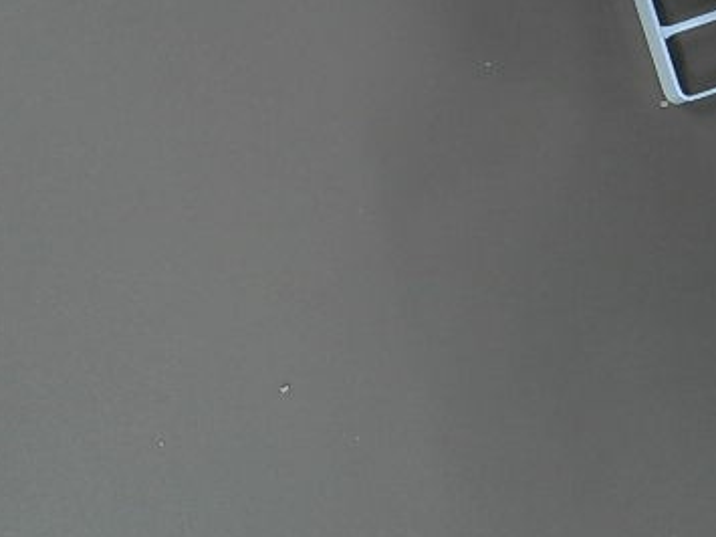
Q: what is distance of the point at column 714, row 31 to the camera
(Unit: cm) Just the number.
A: 35.4
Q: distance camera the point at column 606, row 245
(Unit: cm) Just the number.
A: 36.0
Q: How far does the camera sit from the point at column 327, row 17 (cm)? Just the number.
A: 35.1
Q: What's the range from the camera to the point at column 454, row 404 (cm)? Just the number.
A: 36.4
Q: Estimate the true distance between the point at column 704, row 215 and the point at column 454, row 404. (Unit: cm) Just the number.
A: 12.1
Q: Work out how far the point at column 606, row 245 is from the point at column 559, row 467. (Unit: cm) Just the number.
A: 8.8
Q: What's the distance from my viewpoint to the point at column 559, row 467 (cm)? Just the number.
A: 36.7
